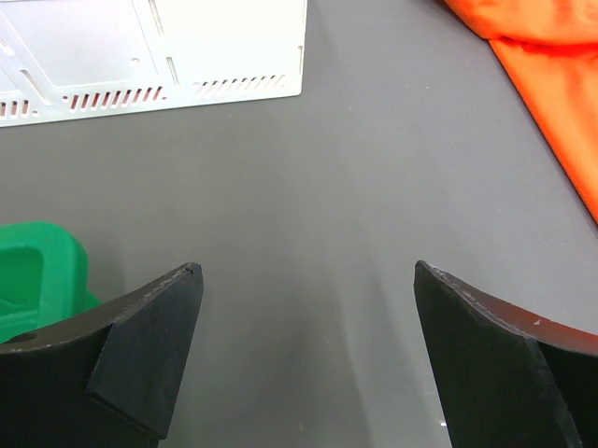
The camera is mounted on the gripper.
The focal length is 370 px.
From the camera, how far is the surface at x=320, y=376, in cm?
The surface at x=320, y=376 sits about 18.0 centimetres away.

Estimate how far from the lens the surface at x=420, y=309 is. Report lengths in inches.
I'd estimate 5.5 inches.

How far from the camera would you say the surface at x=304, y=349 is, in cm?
That's 18.5 centimetres.

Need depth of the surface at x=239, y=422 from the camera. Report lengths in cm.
Maybe 16.9 centimetres.

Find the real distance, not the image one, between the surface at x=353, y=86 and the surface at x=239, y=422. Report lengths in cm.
23.4 centimetres

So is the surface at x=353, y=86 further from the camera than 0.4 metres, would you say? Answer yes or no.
No

